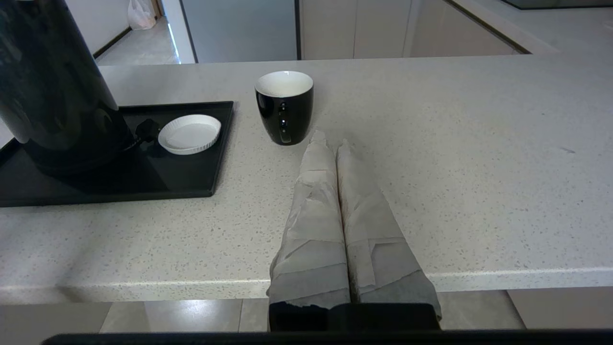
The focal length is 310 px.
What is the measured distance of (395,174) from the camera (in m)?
0.45

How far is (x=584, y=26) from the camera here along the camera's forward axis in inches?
36.72

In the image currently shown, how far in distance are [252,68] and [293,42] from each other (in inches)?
47.08

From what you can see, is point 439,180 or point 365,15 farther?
point 365,15

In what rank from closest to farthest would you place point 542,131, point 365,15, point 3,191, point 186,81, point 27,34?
point 27,34 → point 3,191 → point 542,131 → point 186,81 → point 365,15

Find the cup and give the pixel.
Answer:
(285, 108)

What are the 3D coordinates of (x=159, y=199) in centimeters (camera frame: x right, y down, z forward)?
(-20.1, 3.3, 41.4)

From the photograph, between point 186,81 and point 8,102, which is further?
point 186,81

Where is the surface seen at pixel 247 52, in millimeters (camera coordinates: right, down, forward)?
(-367, -724, 1837)

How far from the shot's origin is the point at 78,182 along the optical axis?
1.435 feet

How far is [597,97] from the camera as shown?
24.08 inches

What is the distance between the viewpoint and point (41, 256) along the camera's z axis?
352 millimetres

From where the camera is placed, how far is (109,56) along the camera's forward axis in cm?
307.9

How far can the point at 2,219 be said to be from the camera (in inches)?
15.44

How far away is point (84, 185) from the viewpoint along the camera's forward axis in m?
0.43

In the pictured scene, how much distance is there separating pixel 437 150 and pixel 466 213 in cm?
13.0

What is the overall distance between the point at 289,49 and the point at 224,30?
1.252 feet

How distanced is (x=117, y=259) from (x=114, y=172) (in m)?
0.16
